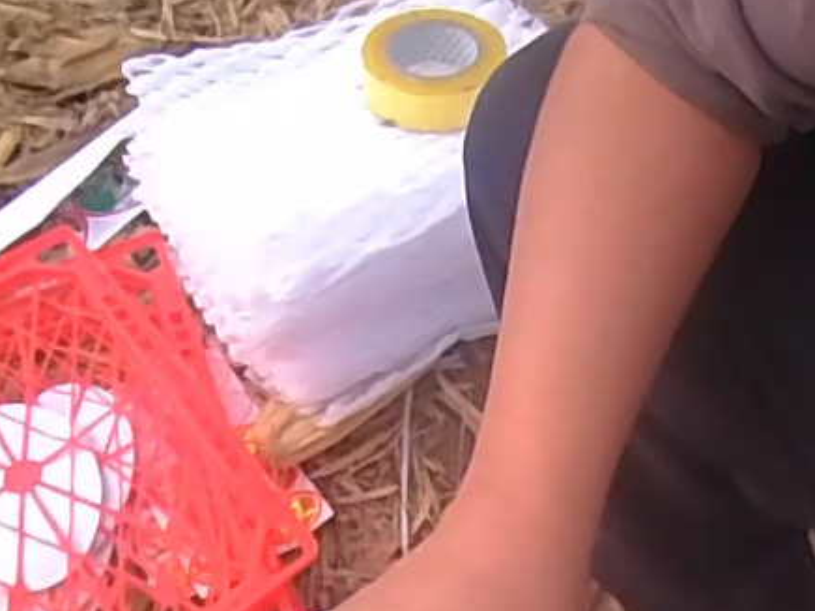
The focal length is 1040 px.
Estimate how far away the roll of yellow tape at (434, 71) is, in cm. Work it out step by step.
Opposite edges: (361, 55), (507, 55)
Actual size ≈ 12.8 cm
Apparent size = 507 − 361 = 146 px
Distance from the camera = focal length × actual size / apparent size = 1040 × 12.8 / 146 = 91.2 cm
